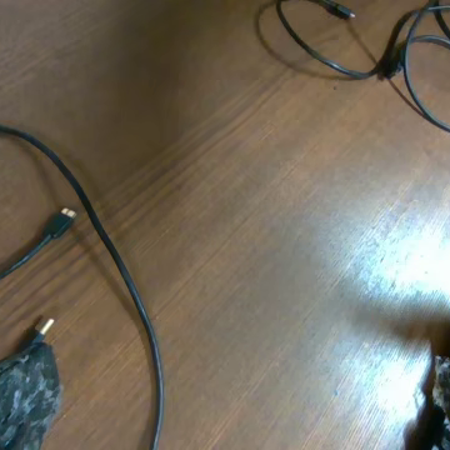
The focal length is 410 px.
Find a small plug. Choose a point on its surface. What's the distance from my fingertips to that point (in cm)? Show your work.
Where the fingertips would meet: pixel (255, 369), depth ~ 9.5 cm
Small plug: pixel (63, 219), depth ~ 33.9 cm
Forward = object depth - fingertip depth = 33.9 - 9.5 = 24.4 cm
Right of the fingertips ~ -16.4 cm
Down from the fingertips ~ -3.9 cm
Distance = sqrt(forward**2 + right**2 + down**2) = sqrt(24.4**2 + (-16.4)**2 + (-3.9)**2) = 29.7 cm
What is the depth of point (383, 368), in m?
0.382
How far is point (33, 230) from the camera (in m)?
0.333
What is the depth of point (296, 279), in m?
0.387
